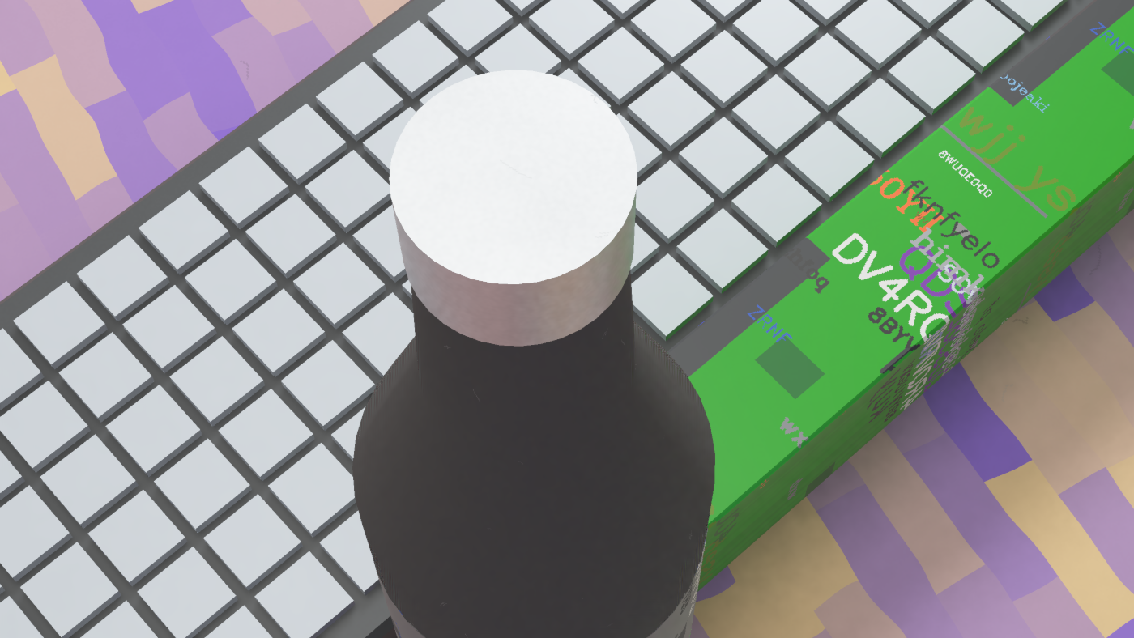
I'd like the distance from the camera to pixel (714, 614). Use inches.
Answer: Approximately 17.4 inches
What's the range from the camera to the bottle at (529, 385) (inches)?
Answer: Approximately 9.7 inches
How far off is pixel (807, 70) from whoever took this picture (inches)?
Answer: Approximately 19.2 inches
